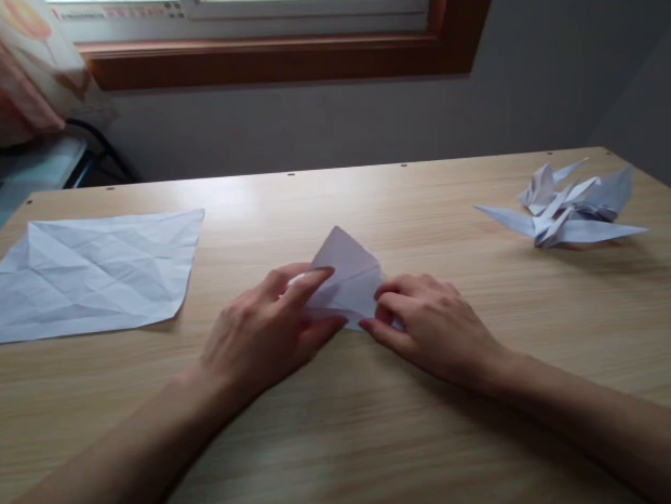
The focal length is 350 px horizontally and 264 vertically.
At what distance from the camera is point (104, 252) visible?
0.410 metres

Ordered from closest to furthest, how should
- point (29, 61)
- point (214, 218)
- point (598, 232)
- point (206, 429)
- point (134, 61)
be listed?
point (206, 429)
point (598, 232)
point (214, 218)
point (29, 61)
point (134, 61)

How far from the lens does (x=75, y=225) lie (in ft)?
1.464

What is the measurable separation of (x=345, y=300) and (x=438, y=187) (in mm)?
273

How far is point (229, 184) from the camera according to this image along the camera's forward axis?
515mm

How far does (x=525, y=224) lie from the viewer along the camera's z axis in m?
0.387

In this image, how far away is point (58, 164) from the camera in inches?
30.31

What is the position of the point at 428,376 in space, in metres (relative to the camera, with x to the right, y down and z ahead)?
(0.077, 0.135, 0.288)

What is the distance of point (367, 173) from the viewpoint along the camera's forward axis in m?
0.515

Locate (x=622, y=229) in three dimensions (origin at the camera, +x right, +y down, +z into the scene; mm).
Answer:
(319, -33, 361)

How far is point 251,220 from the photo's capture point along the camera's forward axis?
1.493 ft

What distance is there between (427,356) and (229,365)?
147mm

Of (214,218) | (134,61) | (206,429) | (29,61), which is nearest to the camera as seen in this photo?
(206,429)

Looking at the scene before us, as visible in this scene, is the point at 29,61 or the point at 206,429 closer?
the point at 206,429

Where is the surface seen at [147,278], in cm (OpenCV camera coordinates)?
(-19.6, 3.6, 38.0)

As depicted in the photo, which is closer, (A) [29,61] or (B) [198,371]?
(B) [198,371]

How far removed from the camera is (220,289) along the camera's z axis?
38.1cm

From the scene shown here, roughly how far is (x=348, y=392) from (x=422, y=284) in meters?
0.131

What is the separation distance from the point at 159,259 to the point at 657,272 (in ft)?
1.788

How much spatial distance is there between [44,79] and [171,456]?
97.1 cm

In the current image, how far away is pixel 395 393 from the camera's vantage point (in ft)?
0.923

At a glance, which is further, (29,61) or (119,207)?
(29,61)

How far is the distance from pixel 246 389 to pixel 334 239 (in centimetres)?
16.5
